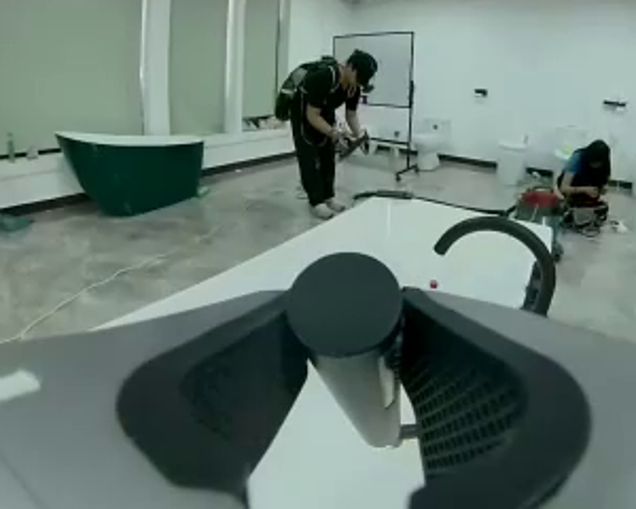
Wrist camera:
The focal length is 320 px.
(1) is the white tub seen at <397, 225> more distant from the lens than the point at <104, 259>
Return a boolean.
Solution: False
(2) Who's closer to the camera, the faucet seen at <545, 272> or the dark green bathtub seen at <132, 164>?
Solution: The faucet
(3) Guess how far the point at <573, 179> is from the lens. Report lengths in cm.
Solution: 231.4 centimeters
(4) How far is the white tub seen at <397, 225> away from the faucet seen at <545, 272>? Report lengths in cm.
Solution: 96.1 centimeters
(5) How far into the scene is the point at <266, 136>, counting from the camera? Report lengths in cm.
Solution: 414.7 centimeters
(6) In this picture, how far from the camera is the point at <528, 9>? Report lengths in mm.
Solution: 2729 millimeters
